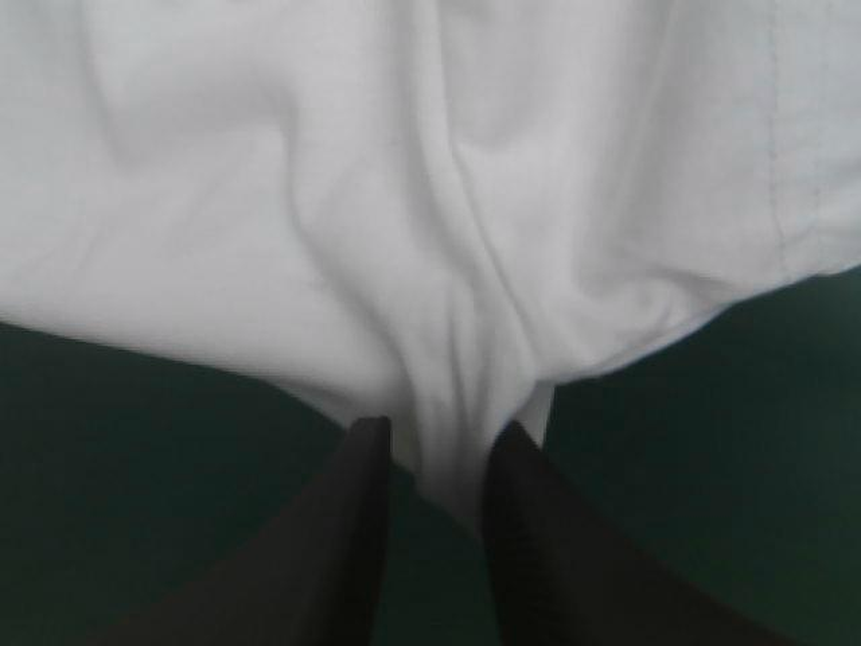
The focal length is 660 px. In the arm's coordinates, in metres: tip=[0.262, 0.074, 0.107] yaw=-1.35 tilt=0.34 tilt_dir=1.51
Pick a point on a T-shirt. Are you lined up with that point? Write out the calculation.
T-shirt: at (443, 337)
Going straight down, the gripper lands at: (438, 464)
Error right in the picture ≈ -0.001 m
Error up in the picture ≈ 0.023 m
Picture right, in the arm's axes = (cos(yaw), sin(yaw)) = (cos(-1.35), sin(-1.35)) = (0.219, -0.976)
Picture up, in the arm's axes = (-sin(yaw), cos(yaw)) = (0.976, 0.219)
Move = error right * picture right + error up * picture up = -0.001 * (0.219, -0.976) + 0.023 * (0.976, 0.219) = (0.022, 0.006) m
New position = tip + move = (0.262, 0.074) + (0.022, 0.006) = (0.284, 0.080) m
Length of the move = sqrt(0.022^2 + 0.006^2) = 0.023 m
Lined up (within 0.02 m)? 0.023 >= 0.02, so no
